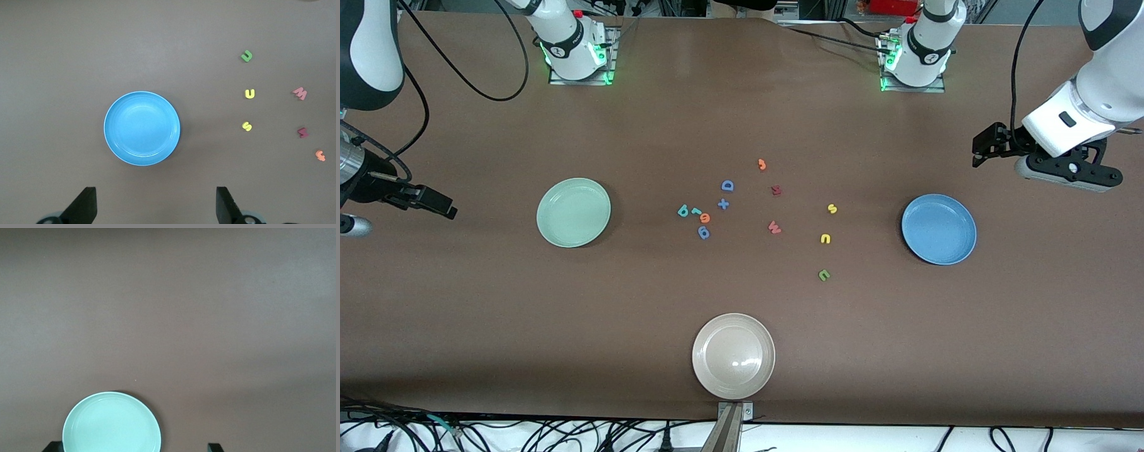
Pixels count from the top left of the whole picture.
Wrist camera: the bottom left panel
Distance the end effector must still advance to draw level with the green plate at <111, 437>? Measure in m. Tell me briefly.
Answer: Close to 0.333m.
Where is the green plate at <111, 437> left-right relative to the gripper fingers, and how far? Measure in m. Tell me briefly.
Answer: Close to 0.075m left.
